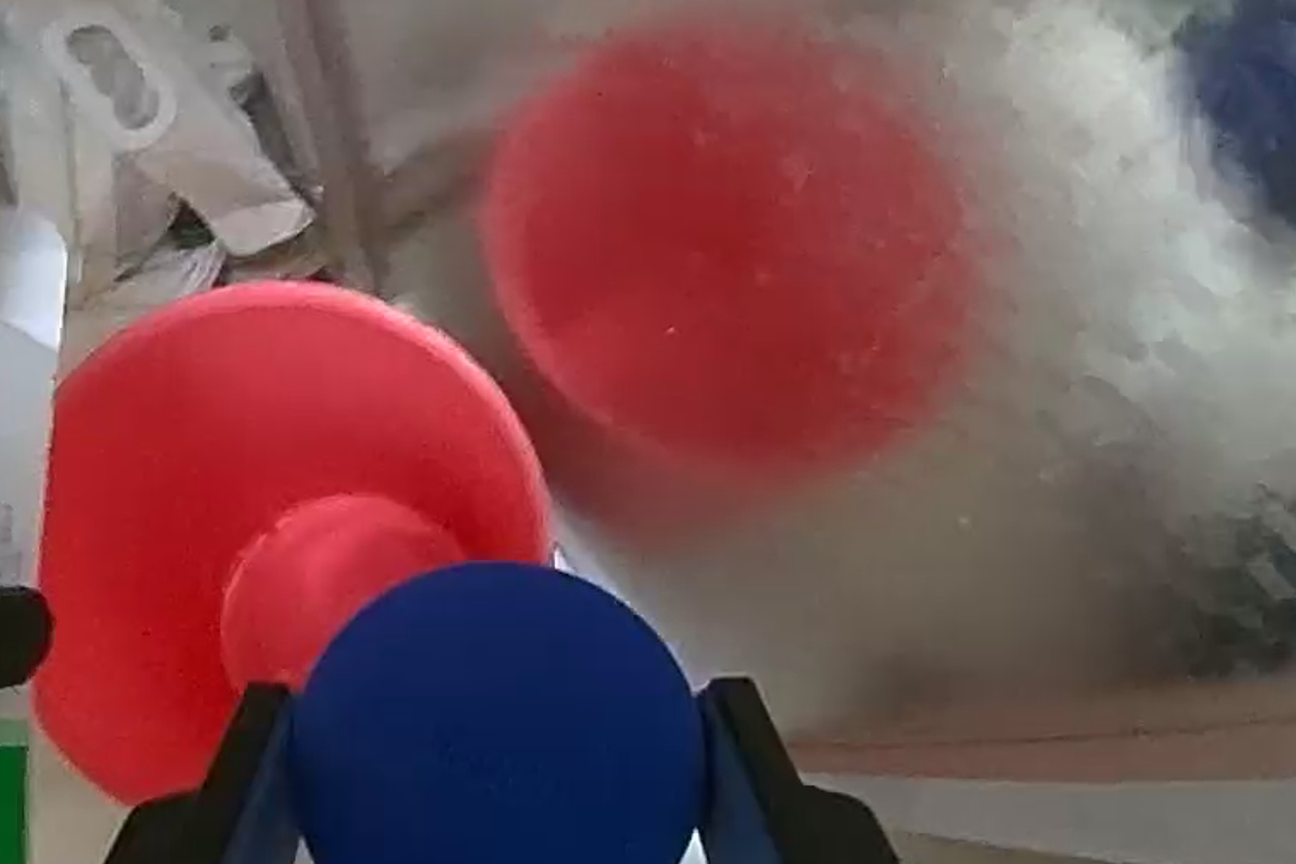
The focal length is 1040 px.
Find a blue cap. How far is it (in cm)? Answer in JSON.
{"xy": [497, 736], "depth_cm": 10.4}
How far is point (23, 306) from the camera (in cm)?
19.1
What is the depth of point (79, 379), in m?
0.388
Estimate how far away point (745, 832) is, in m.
0.094
